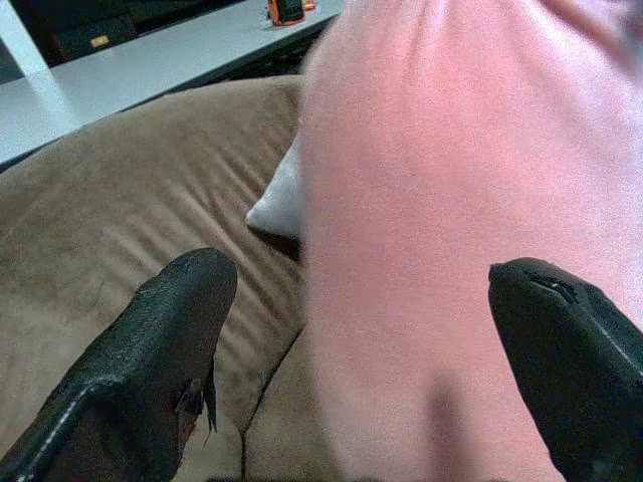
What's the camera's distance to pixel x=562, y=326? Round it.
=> 3 inches
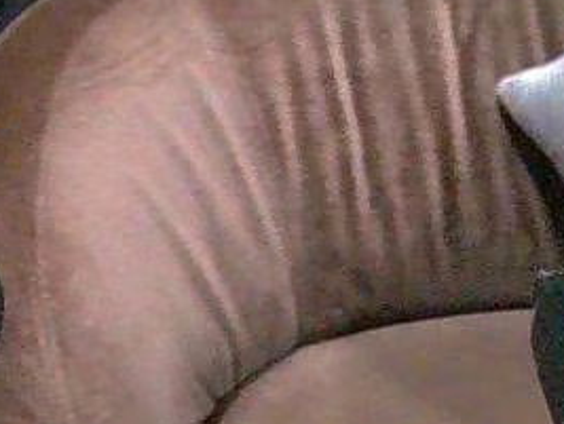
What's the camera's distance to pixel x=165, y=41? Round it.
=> 27 inches
